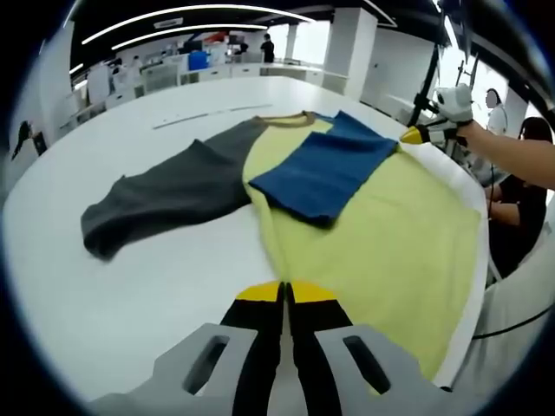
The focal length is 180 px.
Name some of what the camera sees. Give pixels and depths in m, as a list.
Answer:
- white table (156, 287): 0.105 m
- garment (381, 226): 0.172 m

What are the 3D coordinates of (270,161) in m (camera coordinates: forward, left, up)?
(0.227, 0.019, 0.055)

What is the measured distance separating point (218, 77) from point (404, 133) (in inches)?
87.03

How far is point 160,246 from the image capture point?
0.130m

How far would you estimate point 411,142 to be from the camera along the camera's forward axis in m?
0.297

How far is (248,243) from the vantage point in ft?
0.485

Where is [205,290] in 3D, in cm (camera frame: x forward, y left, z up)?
(11.4, 5.7, -6.1)

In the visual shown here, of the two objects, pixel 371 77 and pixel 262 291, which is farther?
pixel 371 77

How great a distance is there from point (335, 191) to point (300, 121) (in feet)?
0.685

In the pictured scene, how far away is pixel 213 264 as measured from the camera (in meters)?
0.129

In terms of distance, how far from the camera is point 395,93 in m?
3.261

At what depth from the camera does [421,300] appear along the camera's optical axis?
11.6 cm

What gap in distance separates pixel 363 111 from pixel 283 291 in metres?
0.631

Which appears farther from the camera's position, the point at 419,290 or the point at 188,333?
the point at 419,290

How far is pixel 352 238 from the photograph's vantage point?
0.158m

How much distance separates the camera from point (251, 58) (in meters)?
2.728

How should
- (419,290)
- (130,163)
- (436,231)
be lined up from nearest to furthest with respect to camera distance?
(419,290)
(436,231)
(130,163)

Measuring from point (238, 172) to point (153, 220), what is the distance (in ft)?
0.358
